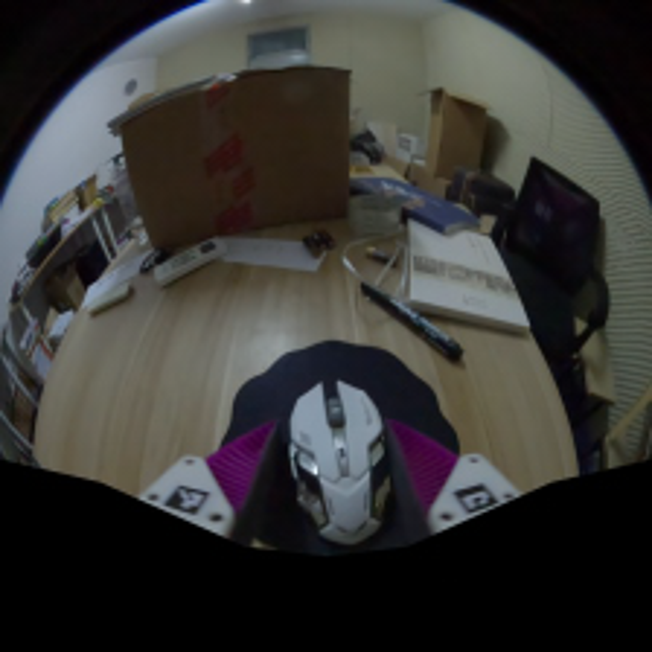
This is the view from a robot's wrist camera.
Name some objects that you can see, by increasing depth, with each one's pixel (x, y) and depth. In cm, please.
black mouse pad: [400, 394], 21.6 cm
black marker pen: [408, 315], 26.8 cm
white book: [458, 275], 31.3 cm
large cardboard box: [257, 146], 32.8 cm
white remote control: [179, 266], 35.3 cm
clear plastic container: [368, 213], 38.3 cm
white paper sheet: [248, 251], 39.4 cm
blue book: [423, 208], 44.2 cm

